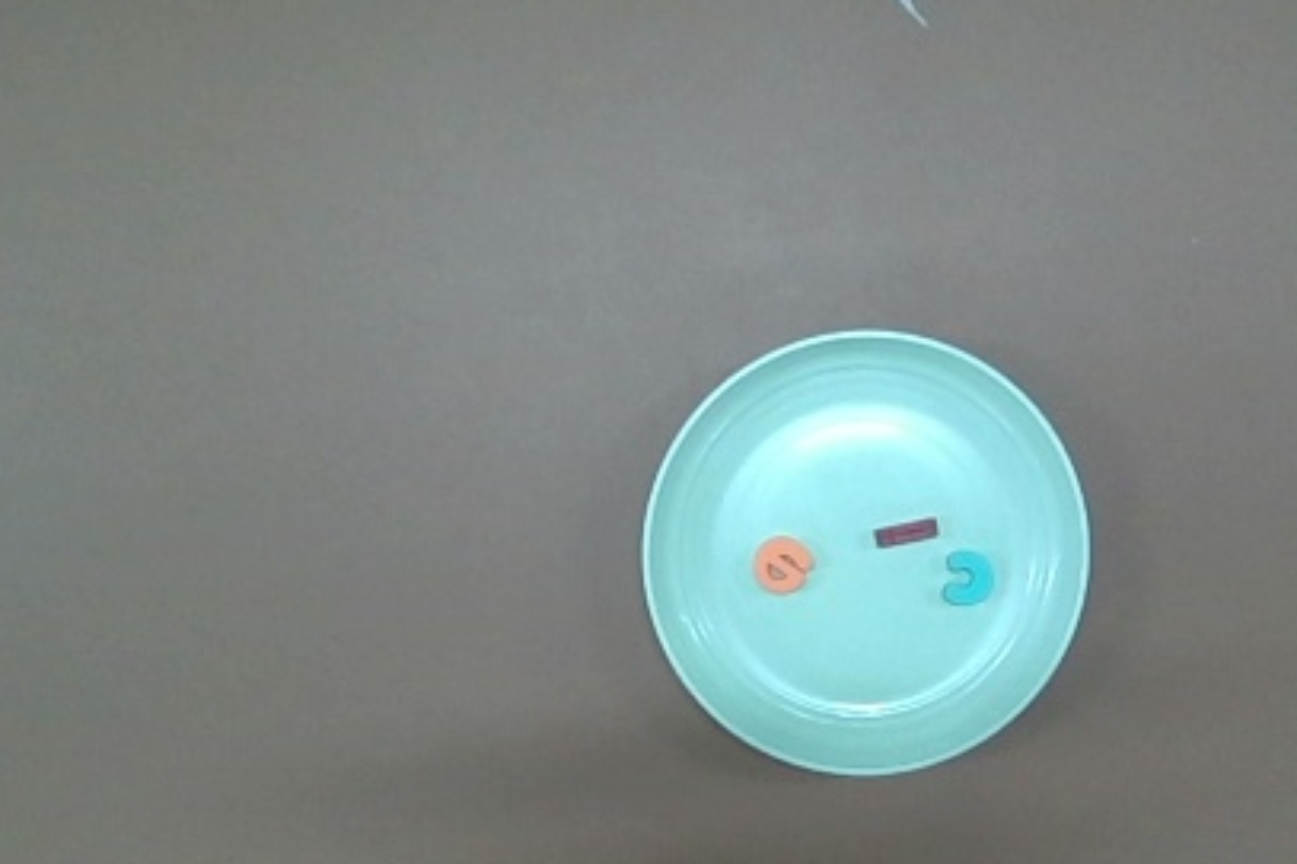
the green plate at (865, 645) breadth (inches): 7.7
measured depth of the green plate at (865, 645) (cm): 57.1
